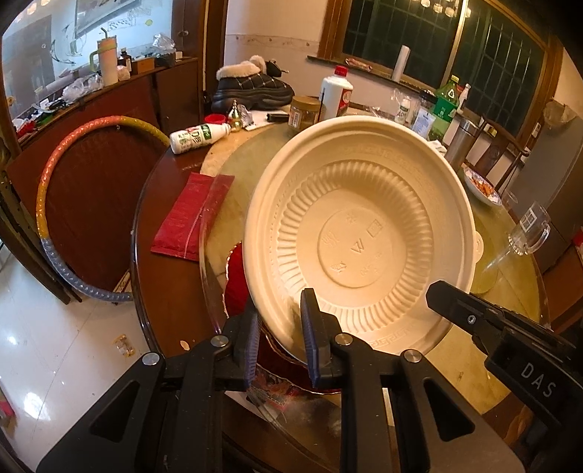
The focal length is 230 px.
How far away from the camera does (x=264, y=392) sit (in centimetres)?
17.9

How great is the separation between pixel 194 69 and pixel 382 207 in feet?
5.132

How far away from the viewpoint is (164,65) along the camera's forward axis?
2.833 ft

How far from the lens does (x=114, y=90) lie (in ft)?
2.143

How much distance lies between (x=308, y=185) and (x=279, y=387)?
0.182 metres

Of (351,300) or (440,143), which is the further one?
(440,143)

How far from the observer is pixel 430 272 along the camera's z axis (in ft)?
0.470

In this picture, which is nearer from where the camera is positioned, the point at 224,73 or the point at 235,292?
the point at 235,292

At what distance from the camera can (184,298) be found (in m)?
0.256

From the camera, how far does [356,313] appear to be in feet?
0.477

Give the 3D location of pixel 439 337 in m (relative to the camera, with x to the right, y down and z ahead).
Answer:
(0.094, 0.063, 0.112)

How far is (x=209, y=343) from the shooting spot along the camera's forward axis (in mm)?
75

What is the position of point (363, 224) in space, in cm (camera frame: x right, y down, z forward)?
(5.0, -0.9, 15.4)

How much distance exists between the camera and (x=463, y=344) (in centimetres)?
26.1

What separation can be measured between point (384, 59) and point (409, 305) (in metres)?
1.873

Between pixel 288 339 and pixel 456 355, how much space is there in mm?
328

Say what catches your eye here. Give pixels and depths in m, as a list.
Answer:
- cream bowl [360, 231]: 0.154 m
- red packet [191, 213]: 0.320 m

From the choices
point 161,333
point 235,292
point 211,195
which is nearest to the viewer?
point 235,292
